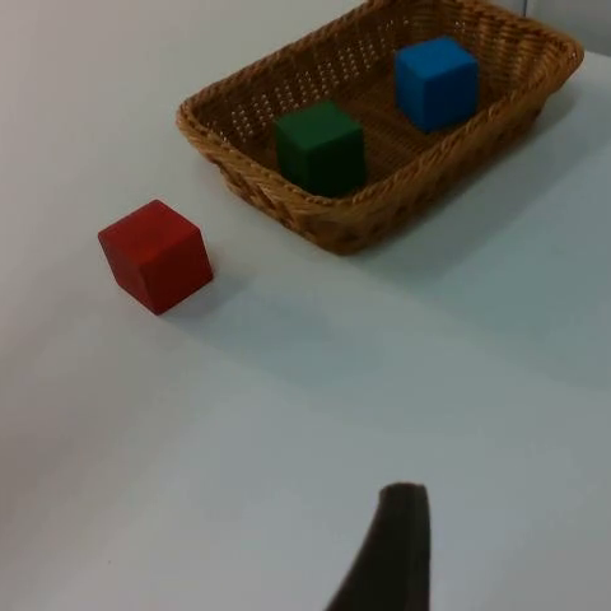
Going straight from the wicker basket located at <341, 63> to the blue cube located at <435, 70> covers 10.1 centimeters.
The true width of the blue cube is 7.1 centimeters.
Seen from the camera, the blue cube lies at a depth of 61.0 centimeters.
